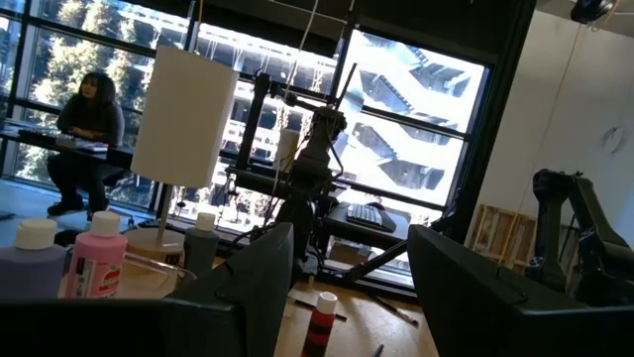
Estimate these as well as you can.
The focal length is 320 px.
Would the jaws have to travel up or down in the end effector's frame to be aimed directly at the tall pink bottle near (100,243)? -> down
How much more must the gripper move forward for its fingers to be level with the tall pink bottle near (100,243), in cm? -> around 20.7 centimeters
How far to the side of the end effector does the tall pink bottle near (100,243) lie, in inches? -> left: 9.9 inches
